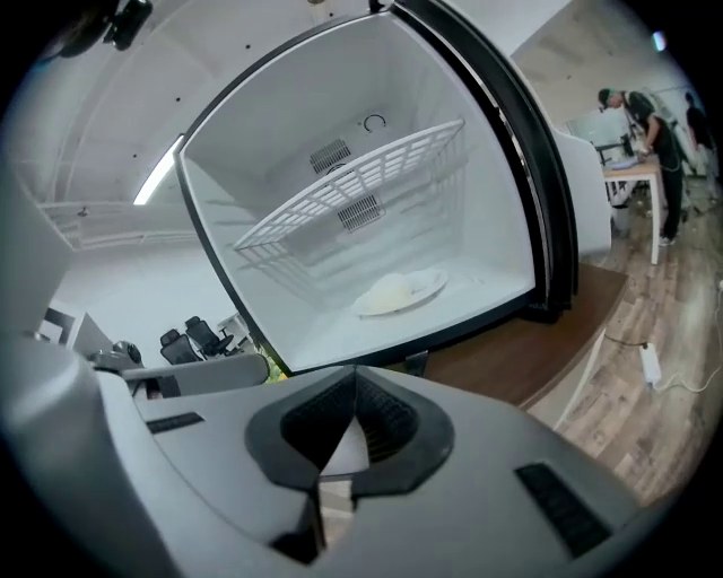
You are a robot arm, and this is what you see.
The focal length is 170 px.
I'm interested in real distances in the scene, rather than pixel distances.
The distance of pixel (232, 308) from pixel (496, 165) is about 4.22m.
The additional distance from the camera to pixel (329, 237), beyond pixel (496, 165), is 0.25m.
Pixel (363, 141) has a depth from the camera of 0.31m.
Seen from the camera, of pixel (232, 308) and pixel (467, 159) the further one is pixel (232, 308).
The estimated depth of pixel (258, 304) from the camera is 0.24m.
